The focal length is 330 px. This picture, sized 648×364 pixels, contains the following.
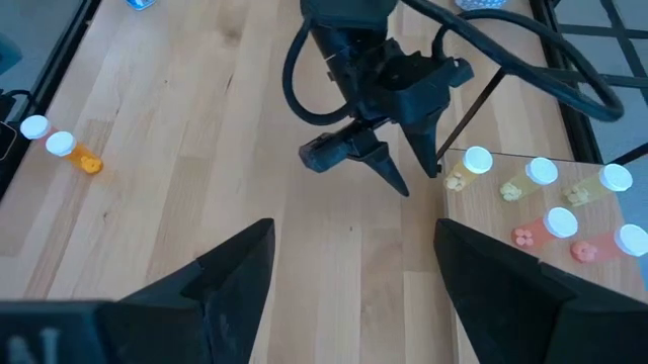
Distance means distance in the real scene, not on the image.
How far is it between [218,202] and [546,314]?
0.37 meters

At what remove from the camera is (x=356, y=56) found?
274 mm

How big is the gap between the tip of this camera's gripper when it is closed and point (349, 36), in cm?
20.9

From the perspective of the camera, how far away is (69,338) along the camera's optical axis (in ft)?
0.11

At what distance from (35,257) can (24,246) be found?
2.0 cm

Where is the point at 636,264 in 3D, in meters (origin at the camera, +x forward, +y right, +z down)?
(0.336, 0.326, 0.086)

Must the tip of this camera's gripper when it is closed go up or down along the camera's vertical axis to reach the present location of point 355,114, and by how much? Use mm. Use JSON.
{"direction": "up", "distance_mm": 79}

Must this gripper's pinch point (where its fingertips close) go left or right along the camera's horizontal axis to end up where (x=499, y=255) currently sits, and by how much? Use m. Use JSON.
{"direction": "right", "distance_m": 0.032}

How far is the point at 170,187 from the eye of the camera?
1.295 ft

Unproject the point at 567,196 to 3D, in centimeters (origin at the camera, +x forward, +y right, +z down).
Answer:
(36.3, 27.6, 1.7)

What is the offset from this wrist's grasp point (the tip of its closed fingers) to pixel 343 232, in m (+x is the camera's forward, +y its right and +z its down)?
(0.274, 0.016, 0.041)

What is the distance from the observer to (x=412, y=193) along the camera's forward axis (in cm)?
40.7

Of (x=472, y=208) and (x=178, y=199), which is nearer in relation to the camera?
(x=472, y=208)

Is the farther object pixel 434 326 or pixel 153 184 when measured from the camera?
pixel 153 184

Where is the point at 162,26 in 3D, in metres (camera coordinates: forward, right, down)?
(0.506, -0.247, -0.240)

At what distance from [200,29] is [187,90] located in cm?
11.9

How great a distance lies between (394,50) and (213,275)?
25.4 cm

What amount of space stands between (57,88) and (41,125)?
0.450 feet

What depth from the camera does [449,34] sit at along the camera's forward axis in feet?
1.75

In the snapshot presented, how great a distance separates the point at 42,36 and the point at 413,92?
65.5 cm

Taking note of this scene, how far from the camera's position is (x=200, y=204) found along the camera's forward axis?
1.271 feet

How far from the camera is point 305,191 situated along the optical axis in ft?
1.32

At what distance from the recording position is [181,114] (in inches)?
17.32

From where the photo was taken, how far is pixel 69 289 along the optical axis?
0.34 meters

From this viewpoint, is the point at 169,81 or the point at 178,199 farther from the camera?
the point at 169,81
